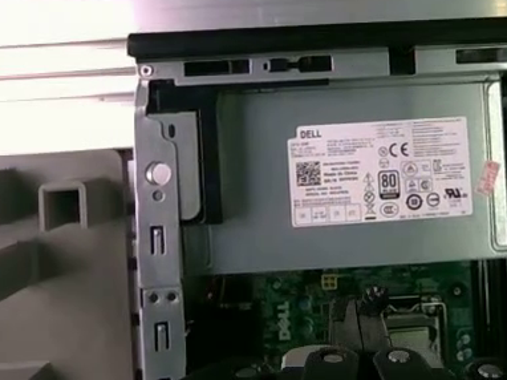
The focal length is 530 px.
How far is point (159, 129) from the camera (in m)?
0.210
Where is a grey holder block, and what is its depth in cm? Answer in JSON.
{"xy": [88, 203], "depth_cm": 33.7}
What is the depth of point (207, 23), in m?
0.383
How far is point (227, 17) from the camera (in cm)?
38.3
